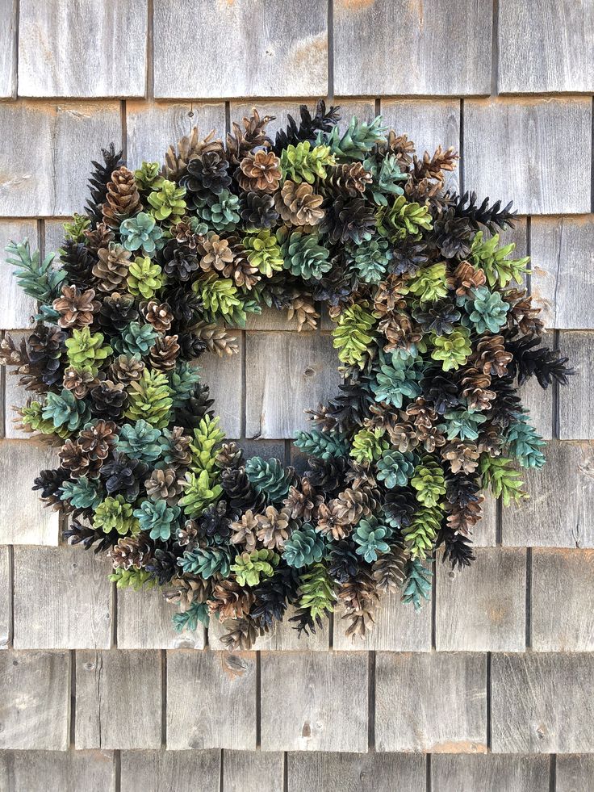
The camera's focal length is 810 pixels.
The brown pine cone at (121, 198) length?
Approximately 0.069 m.

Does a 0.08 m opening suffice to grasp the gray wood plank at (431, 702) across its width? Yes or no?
No.

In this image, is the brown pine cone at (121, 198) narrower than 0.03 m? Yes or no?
No.

